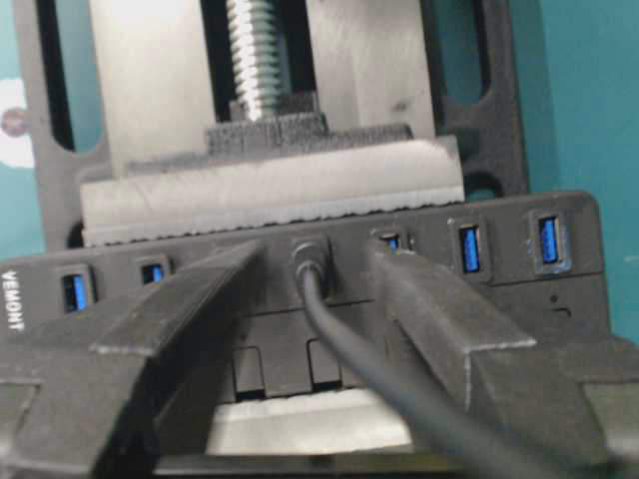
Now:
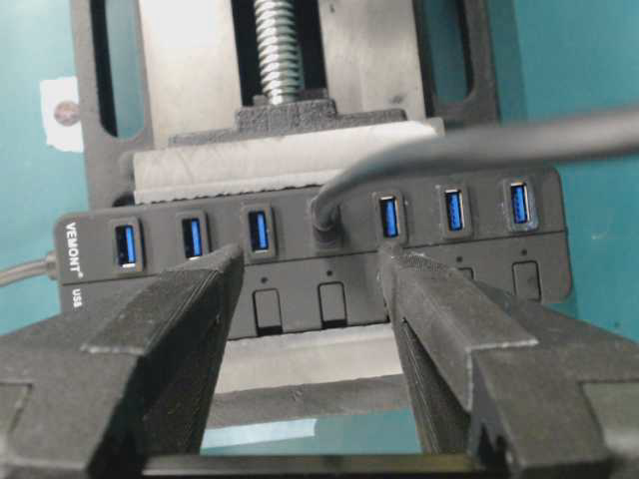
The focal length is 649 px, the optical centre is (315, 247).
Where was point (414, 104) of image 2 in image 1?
[421, 112]
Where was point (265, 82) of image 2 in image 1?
[240, 91]
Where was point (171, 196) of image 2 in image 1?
[128, 236]
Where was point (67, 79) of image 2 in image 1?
[12, 81]
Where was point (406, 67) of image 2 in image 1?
[411, 67]
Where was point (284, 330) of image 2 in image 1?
[267, 395]
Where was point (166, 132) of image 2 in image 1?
[125, 151]
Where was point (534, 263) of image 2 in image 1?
[566, 312]
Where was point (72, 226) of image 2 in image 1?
[10, 275]
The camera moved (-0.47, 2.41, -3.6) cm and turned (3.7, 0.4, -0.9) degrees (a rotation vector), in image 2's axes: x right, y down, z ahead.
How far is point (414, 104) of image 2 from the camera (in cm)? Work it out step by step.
Same point in image 1: (421, 112)
Lens distortion: small
Without the rotation = (421, 112) rotated by (-3.7, -0.4, 0.9) degrees = (417, 157)
Shift in y = 157 - 104 = 53 px
Pixels from centre = 157 - 247 = -90 px
Depth = (focal length * move down - pixels from centre * move ahead) / shift = (649 * 2.41 - (-90) * (-3.6)) / 53 = (1564.09 - 324) / 53 = 1240.09 / 53 = 23.4 cm
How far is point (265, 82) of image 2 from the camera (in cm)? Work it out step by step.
Same point in image 1: (240, 91)
Lens distortion: small
Without the rotation = (240, 91) rotated by (-3.7, -0.4, 0.9) degrees = (239, 133)
Shift in y = 133 - 82 = 51 px
Pixels from centre = 133 - 247 = -114 px
Depth = (focal length * move down - pixels from centre * move ahead) / shift = (649 * 2.41 - (-114) * (-3.6)) / 51 = (1564.09 - 410.4) / 51 = 1153.69 / 51 = 22.6 cm
